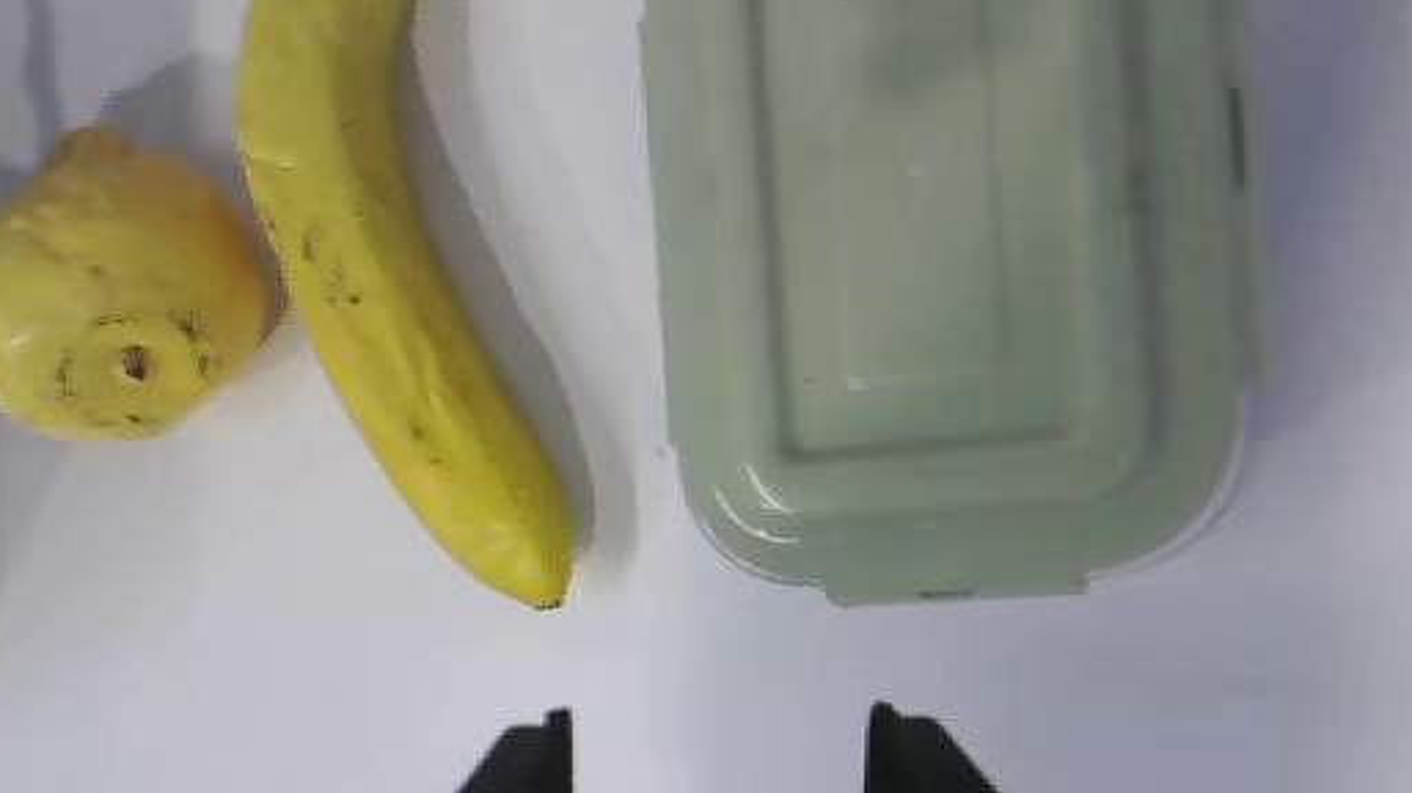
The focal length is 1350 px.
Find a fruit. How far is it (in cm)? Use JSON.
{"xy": [105, 323], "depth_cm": 31.9}
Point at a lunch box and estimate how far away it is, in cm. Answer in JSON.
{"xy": [953, 243], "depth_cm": 23.7}
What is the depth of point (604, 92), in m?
0.325
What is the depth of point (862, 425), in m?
0.244
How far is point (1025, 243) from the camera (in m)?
0.232
